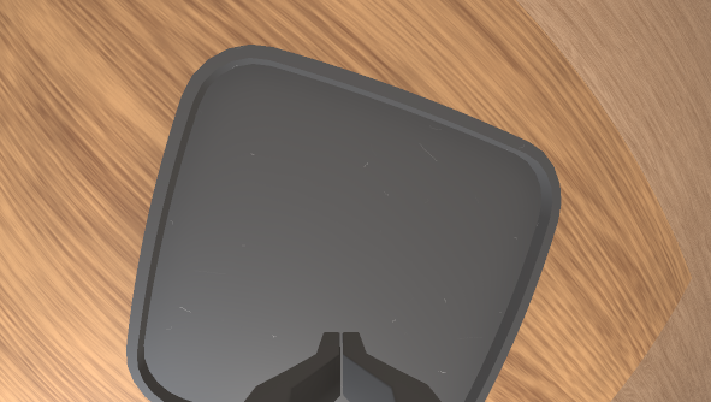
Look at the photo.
Query: how far away is the surface at (116, 185) from the camera in this shot
Options: 13 cm | 20 cm | 44 cm | 29 cm
Result: 20 cm
Query: How far does the surface at (33, 317) lie from the point of view of this shot?
Options: 42 cm | 19 cm | 203 cm | 93 cm
Result: 19 cm
Query: Quick check: how far is the surface at (33, 317) from the tray near (331, 238)?
Options: 24 cm | 14 cm
Result: 24 cm
Query: Along the optical axis, what's the offset from the tray near (331, 238) to the surface at (652, 12)?
Options: 83 cm | 168 cm | 118 cm | 238 cm
Result: 83 cm
Query: What's the depth to the surface at (270, 341)?
Options: 22 cm | 14 cm | 51 cm | 33 cm
Result: 22 cm
Query: Distance between the surface at (116, 185) and the surface at (270, 341) please
Options: 9 cm | 14 cm
Result: 14 cm
